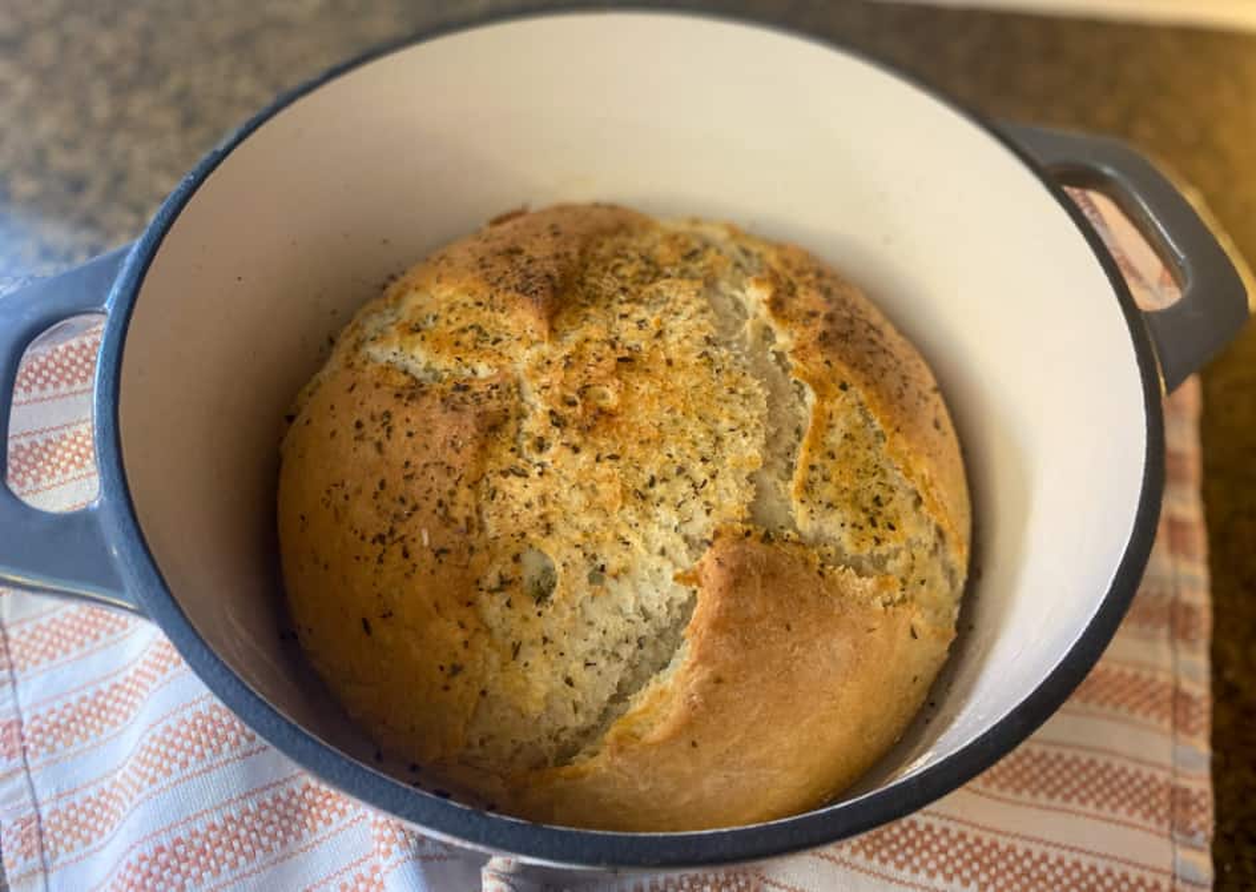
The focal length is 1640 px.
From the image, the width of the round bread loaf near (624, 525) is estimated at 15.4 cm.
